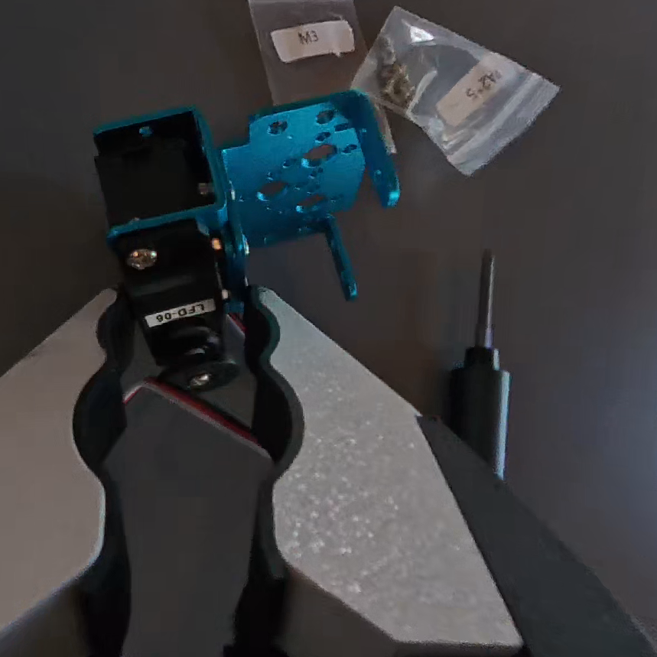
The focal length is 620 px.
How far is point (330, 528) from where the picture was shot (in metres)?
0.077

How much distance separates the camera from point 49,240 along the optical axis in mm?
157

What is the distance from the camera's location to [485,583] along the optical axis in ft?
0.244

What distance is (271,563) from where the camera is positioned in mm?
72

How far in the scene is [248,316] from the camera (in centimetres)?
12.9

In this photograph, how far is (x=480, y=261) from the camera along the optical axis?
0.226 metres

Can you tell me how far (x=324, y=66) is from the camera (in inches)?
8.07

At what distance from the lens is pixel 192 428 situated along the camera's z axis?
0.171 meters

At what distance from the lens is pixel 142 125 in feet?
0.411
